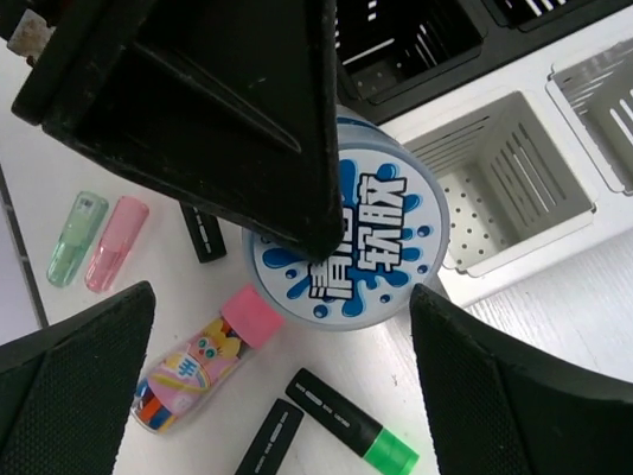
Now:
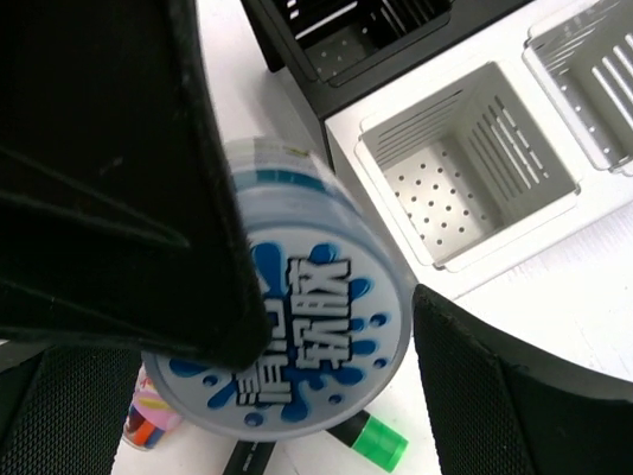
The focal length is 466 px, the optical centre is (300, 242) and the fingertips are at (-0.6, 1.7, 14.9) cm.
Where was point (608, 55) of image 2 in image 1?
[625, 97]
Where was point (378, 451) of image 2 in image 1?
[389, 464]
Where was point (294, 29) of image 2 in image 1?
[340, 56]
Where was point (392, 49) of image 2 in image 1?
[427, 75]
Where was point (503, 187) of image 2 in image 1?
[522, 211]
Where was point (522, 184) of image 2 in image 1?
[540, 207]
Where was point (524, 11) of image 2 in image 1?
[548, 50]
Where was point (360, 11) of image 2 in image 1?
[396, 47]
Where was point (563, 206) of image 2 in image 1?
[579, 222]
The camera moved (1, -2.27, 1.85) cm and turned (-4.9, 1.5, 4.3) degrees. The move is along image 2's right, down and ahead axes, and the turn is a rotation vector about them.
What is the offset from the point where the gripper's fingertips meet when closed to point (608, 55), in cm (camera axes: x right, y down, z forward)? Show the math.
Same point in image 1: (625, 97)
Lens distortion: small
Corrected for the turn = (625, 97) rotated by (4.9, -1.5, -4.3) degrees = (604, 31)
Parallax in y = 31 - 55 = -24 px
Pixels from centre = 31 - 242 = -211 px
Depth = (focal length * move down - pixels from centre * move ahead) / parallax = (466 * (-2.27) - (-211) * 1.85) / (-24) = (-1057.82 - (-390.35)) / (-24) = -667.47 / (-24) = 27.8 cm
Right of the camera: about 18.7 cm
Down from the camera: about -11.3 cm
From the fingertips = (right, down, depth) - fingertips = (18.7, -11.3, 27.8) - (-0.6, 1.7, 14.9) = (19.3, -13.0, 12.9) cm
Would the fingertips close on that exact spot? no
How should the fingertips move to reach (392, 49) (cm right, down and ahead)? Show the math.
Same point in image 1: (427, 75)
Lens distortion: small
Corrected for the turn = (427, 75) rotated by (4.9, -1.5, -4.3) degrees = (404, 21)
Parallax in y = 21 - 49 = -28 px
Pixels from centre = 21 - 242 = -221 px
Depth = (focal length * move down - pixels from centre * move ahead) / parallax = (466 * (-2.27) - (-221) * 1.85) / (-28) = (-1057.82 - (-408.85)) / (-28) = -648.97 / (-28) = 23.2 cm
Right of the camera = (x - centre x) * depth / focal length = (392 - 300) * 23.2 / 466 = 4.6 cm
Down from the camera = (y - centre y) * depth / focal length = (49 - 242) * 23.2 / 466 = -9.6 cm
From the fingertips = (right, down, depth) - fingertips = (4.6, -9.6, 23.2) - (-0.6, 1.7, 14.9) = (5.2, -11.3, 8.3) cm
Would the fingertips close on that exact spot? no
